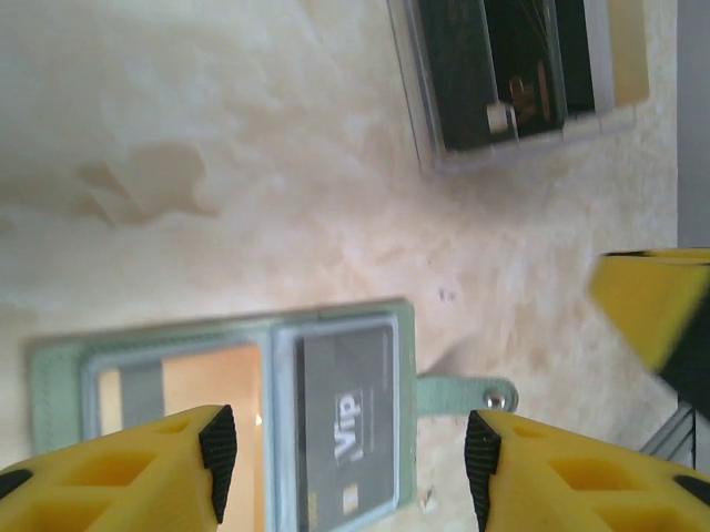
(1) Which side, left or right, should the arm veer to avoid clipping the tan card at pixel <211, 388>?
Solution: right
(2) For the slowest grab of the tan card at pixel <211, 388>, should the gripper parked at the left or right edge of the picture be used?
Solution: right
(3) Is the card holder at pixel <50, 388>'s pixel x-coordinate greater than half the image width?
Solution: no
